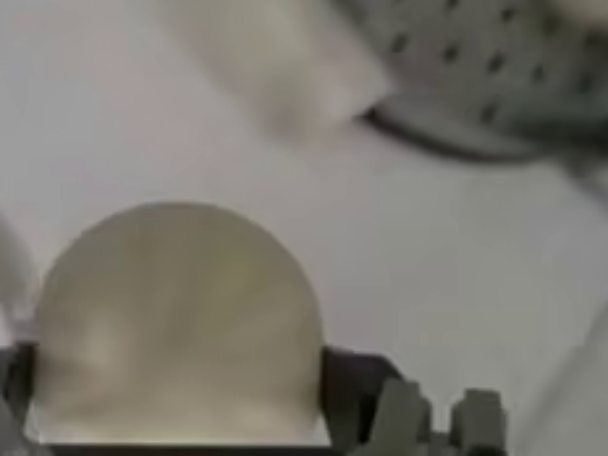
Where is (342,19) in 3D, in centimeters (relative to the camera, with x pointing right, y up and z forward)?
(1.2, 7.3, 30.5)

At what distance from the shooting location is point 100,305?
224mm

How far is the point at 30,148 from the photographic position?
1.500ft

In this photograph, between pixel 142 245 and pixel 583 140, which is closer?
pixel 142 245

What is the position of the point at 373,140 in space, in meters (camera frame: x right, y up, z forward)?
(0.041, 0.055, 0.551)

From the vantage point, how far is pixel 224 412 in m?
0.23

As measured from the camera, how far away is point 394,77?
31.8 cm

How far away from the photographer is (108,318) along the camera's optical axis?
22.4 centimetres

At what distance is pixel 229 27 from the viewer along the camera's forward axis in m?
0.30

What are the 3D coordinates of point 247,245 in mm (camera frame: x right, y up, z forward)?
(-16, -4, 237)

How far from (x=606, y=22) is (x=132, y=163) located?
249 mm

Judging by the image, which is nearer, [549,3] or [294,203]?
[549,3]

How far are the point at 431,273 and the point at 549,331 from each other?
0.10 m

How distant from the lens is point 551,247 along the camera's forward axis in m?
0.62

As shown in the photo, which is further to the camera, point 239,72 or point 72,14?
point 72,14

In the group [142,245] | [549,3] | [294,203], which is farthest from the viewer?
[294,203]

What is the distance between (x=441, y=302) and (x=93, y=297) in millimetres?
390

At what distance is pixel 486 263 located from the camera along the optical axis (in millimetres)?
599

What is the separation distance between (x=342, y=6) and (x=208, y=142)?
0.21 metres

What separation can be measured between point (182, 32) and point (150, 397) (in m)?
0.31

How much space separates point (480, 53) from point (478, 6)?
0.02m

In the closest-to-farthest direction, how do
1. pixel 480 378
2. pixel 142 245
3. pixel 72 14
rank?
pixel 142 245 < pixel 72 14 < pixel 480 378

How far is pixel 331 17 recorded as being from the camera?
0.999 feet
